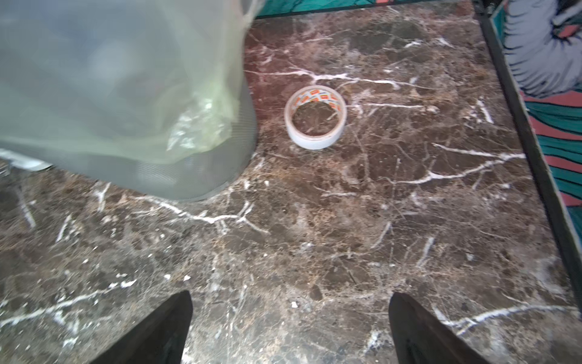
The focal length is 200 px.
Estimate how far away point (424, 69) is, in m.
0.334
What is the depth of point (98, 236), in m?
0.308
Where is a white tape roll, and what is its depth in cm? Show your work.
Position in the image: (316, 92)
Edges: (315, 85), (315, 149)
Apparent size = 149 - 85 = 64 px
Physical size ≈ 9.6 cm
Distance = focal length * physical size / apparent size = 200 * 9.6 / 64 = 30.0 cm
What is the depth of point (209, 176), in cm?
26.0
